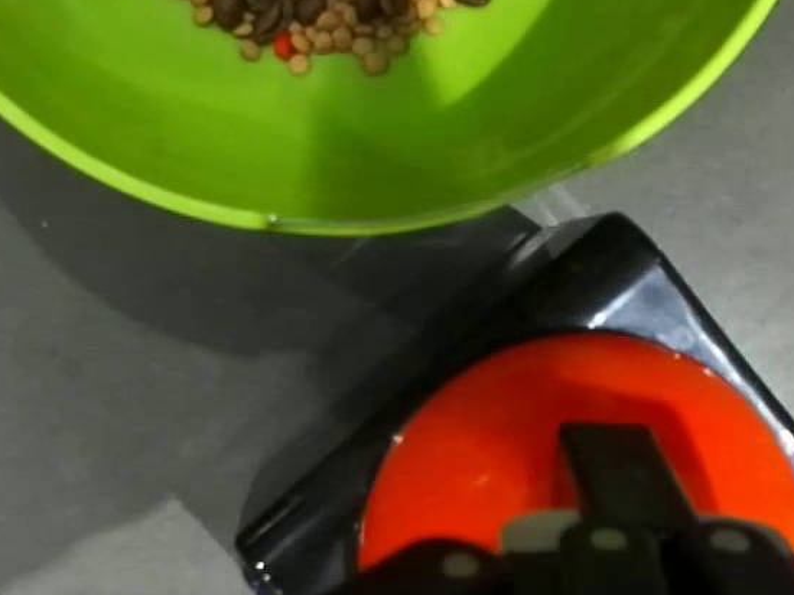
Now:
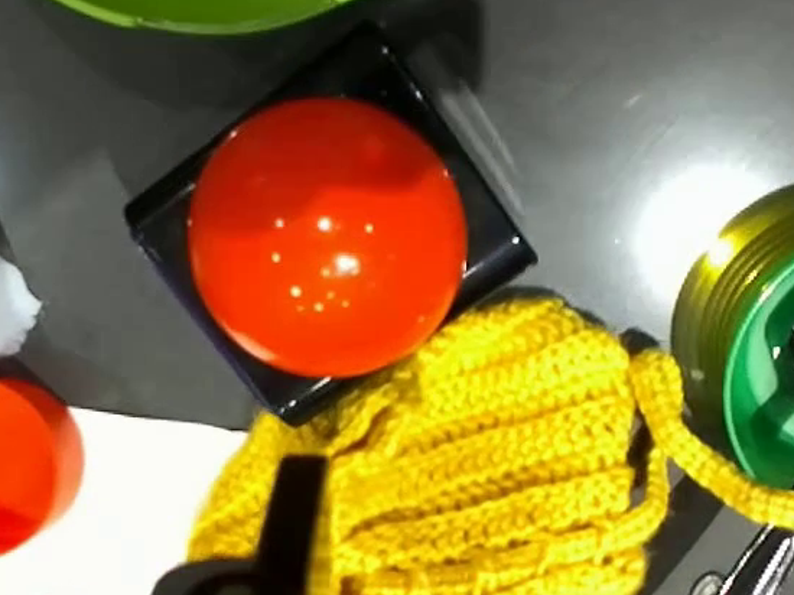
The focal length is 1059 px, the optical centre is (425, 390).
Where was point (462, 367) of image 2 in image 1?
out of view
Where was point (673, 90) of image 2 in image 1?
out of view
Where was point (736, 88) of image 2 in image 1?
out of view
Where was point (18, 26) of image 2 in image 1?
[2, 261]
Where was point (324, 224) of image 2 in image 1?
hidden
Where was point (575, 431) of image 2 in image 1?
out of view
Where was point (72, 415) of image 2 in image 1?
out of view
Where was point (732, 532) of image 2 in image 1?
out of view
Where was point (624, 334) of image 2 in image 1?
out of view
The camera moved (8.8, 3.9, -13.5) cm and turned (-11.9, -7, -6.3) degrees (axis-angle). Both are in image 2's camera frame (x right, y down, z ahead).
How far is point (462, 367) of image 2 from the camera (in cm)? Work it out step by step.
Same point in image 1: out of view, so can't triangulate
Depth by eye ~ 39.1 cm
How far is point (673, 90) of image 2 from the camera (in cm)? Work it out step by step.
Same point in image 1: out of view, so can't triangulate
Depth by eye ~ 40.4 cm
